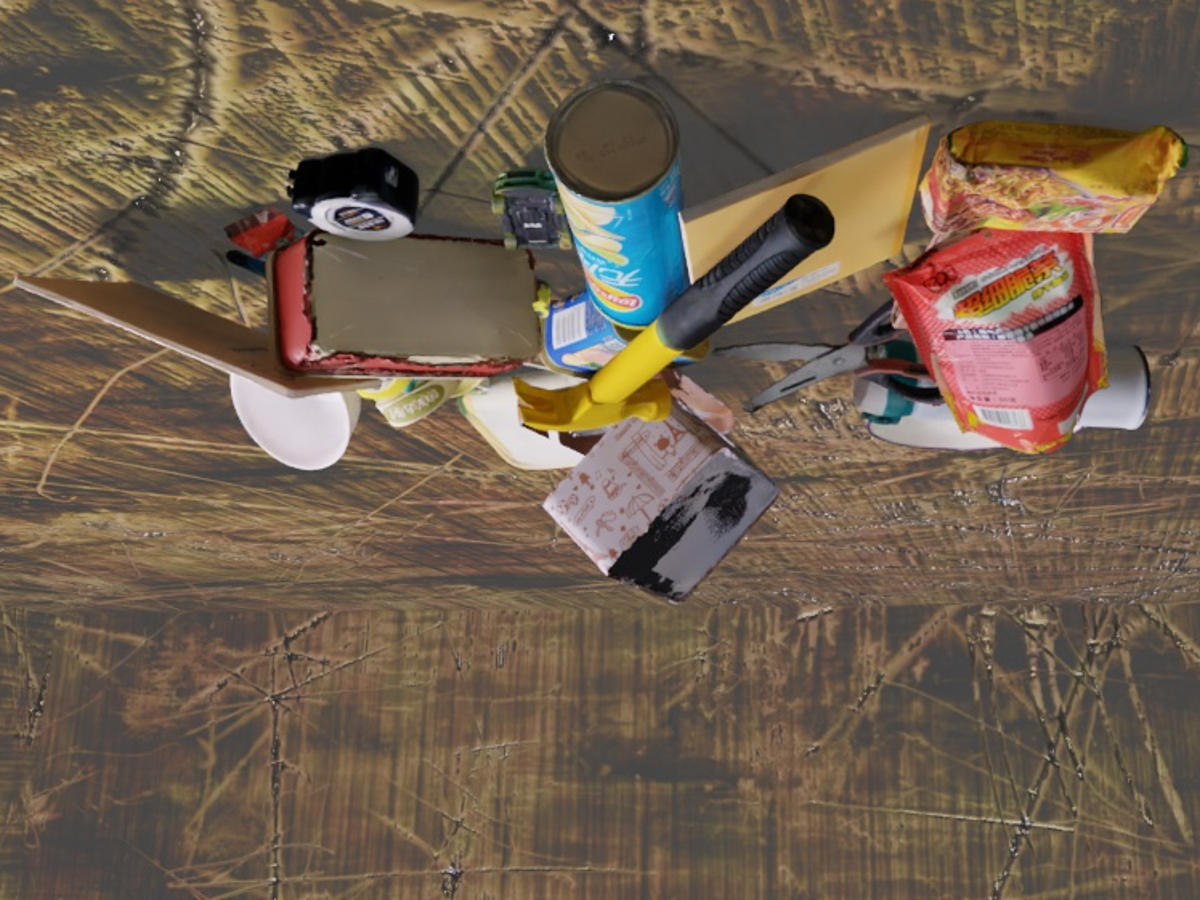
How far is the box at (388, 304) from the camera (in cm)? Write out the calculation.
Endpoints: (271, 296), (536, 296)
Actual size ≈ 17.1 cm
Size in pixels = 536 - 271 = 265 px
Focal length ≈ 1470 px
Distance from the camera = focal length * actual size / size in pixels = 1470 * 17.1 / 265 = 94.9 cm
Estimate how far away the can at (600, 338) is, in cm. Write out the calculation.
Endpoints: (549, 363), (706, 344)
Actual size ≈ 11.6 cm
Size in pixels = sqrt((706 - 549)^2 + (363 - 344)^2) = 158 px
Distance from the camera = focal length * actual size / size in pixels = 1470 * 11.6 / 158 = 107.9 cm
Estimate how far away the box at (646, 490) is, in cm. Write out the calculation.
Endpoints: (721, 435), (595, 566)
Actual size ≈ 14.1 cm
Size in pixels = sqrt((721 - 595)^2 + (566 - 435)^2) = 182 px
Distance from the camera = focal length * actual size / size in pixels = 1470 * 14.1 / 182 = 113.9 cm
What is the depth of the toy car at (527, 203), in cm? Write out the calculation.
Endpoints: (534, 168), (534, 248)
Actual size ≈ 4.7 cm
Size in pixels = 248 - 168 = 80 px
Distance from the camera = focal length * actual size / size in pixels = 1470 * 4.7 / 80 = 86.4 cm
